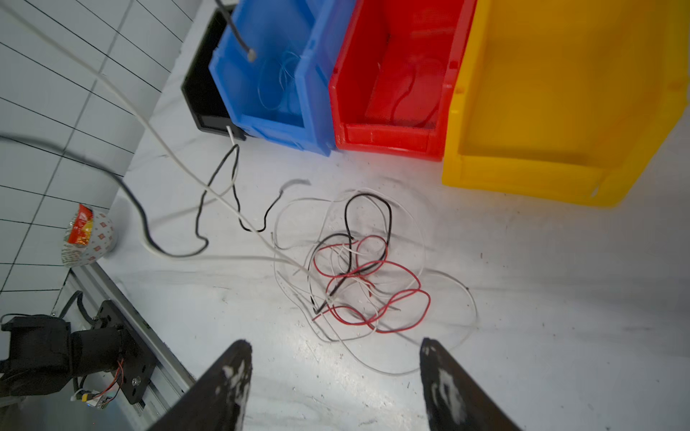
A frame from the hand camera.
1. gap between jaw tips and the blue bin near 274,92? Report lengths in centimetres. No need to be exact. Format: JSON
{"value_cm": 37}
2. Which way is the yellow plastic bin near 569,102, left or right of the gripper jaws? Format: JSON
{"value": "right"}
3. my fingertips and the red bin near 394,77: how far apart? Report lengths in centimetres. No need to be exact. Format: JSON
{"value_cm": 32}
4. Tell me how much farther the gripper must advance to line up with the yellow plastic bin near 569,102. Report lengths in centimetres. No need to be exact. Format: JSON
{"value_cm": 18}
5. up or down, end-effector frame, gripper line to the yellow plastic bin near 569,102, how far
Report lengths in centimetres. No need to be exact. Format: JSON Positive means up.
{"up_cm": 8}
